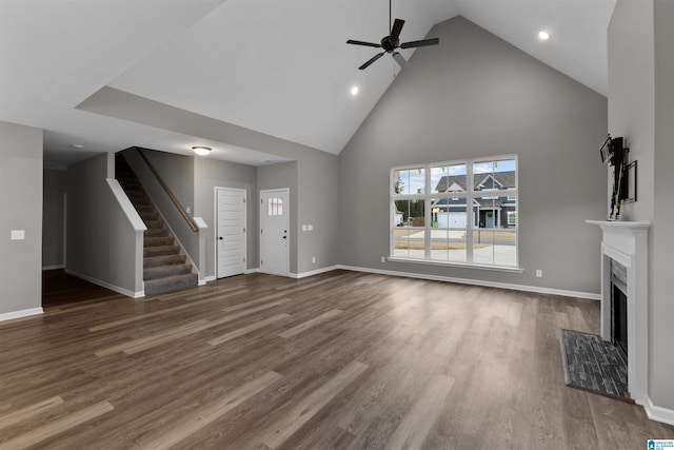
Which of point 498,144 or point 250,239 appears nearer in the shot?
point 498,144

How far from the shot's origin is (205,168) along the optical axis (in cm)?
646

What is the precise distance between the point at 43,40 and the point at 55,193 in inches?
305

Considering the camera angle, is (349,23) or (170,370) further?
(349,23)

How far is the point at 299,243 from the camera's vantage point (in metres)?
6.79

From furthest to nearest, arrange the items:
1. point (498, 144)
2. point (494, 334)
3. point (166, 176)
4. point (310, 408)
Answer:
point (166, 176)
point (498, 144)
point (494, 334)
point (310, 408)

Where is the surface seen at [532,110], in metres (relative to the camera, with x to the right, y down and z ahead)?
(3.51, -2.06, 5.41)

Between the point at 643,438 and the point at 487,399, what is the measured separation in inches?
34.0

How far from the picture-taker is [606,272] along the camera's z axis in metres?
3.27

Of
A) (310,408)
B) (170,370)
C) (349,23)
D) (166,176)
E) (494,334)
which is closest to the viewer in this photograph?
(310,408)

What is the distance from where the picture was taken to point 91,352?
302 cm

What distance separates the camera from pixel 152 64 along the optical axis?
3.71 metres

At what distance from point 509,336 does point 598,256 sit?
282 centimetres

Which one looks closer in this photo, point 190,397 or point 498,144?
point 190,397

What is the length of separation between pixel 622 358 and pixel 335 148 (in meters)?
6.30

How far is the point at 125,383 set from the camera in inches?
97.0

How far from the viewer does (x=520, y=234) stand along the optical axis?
5.55 m

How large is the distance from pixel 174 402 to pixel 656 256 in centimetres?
358

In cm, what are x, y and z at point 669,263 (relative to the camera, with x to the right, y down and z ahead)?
(224, 26, 203)

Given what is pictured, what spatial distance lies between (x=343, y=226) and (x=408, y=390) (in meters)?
5.59

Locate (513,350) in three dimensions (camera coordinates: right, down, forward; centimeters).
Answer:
(182, 129, 310)

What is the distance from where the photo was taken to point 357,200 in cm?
753

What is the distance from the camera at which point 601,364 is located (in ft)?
9.16
